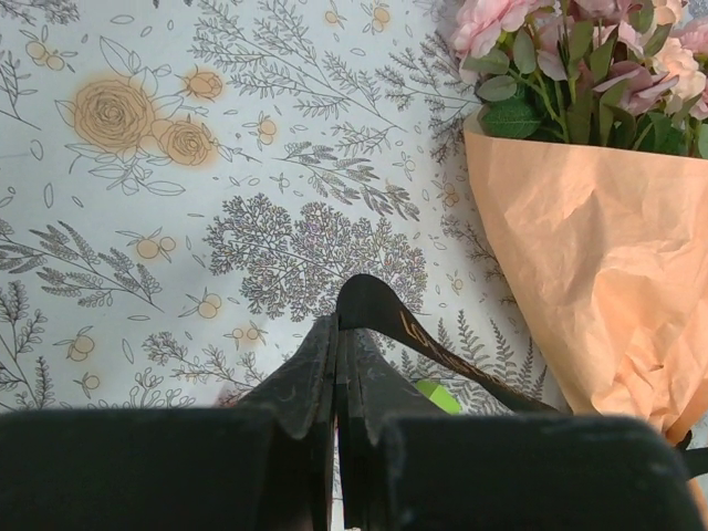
Does this frame include the paper? True or false?

true

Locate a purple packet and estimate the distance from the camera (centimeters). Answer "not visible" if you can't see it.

not visible

What's the range from the camera to the spot at (659,391)? Give it in centimeters. Roughly is fine. Digits only.

34

Estimate the true distance between the spot at (325,295) and the spot at (258,195). Give it in centimeters. Roughly is fine. Digits only.

8

